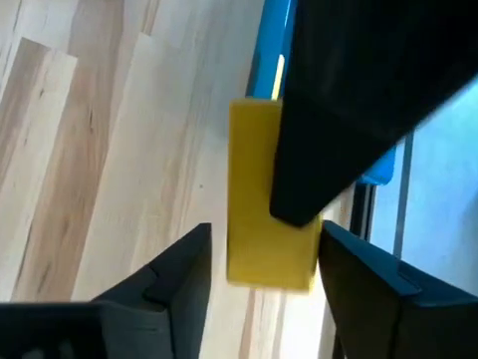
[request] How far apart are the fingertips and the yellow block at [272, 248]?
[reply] 0.007 m
